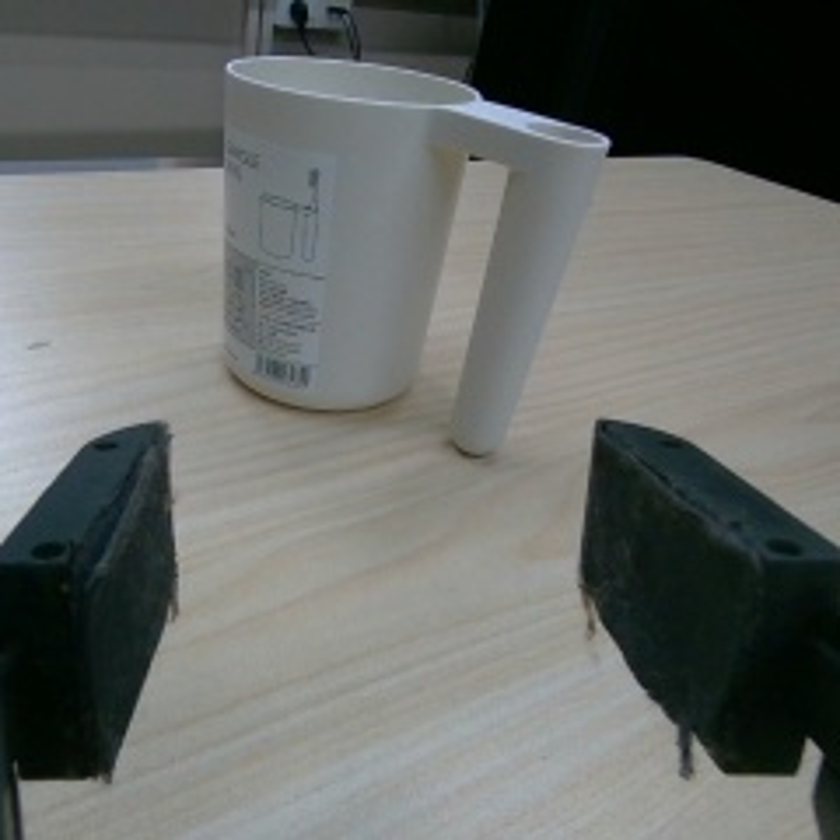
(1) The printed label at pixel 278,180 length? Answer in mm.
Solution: Roughly 72 millimetres.
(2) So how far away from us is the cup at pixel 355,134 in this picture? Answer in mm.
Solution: Roughly 197 millimetres.
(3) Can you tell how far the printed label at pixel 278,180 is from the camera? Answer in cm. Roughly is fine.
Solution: Roughly 21 centimetres.
